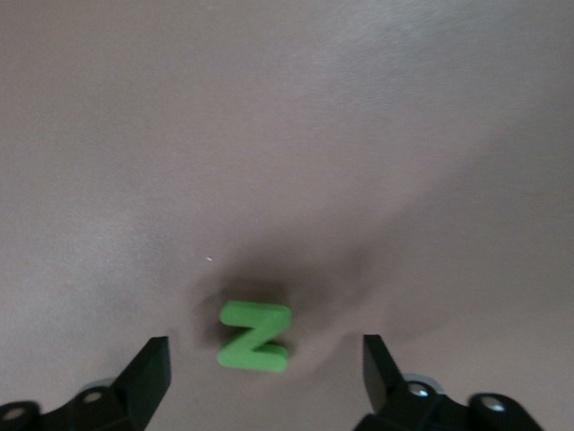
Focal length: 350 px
(1) How far into the scene is the point at (74, 184), counting from the camera? Tell me briefly.
Solution: 16.1 cm from the camera.
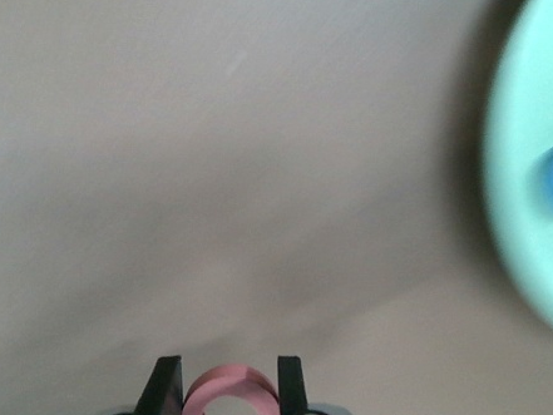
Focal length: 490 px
(2) How far into the scene is the point at (114, 277), counting from the camera? Tell me briefly.
Solution: 19.2 cm from the camera.
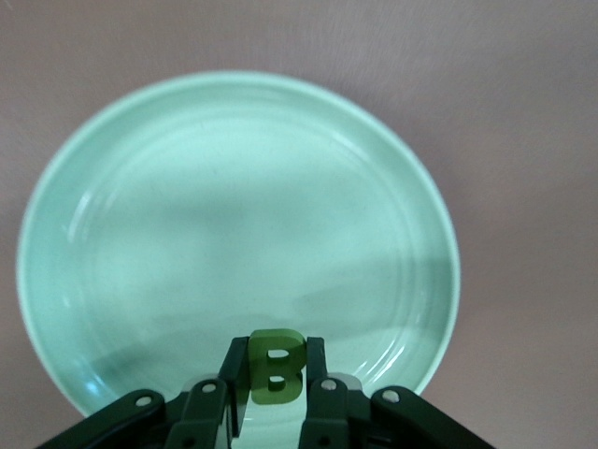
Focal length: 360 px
(3) How far into the scene is the point at (374, 344), counting from the camera? Tell me briefly.
Solution: 19.1 cm from the camera.
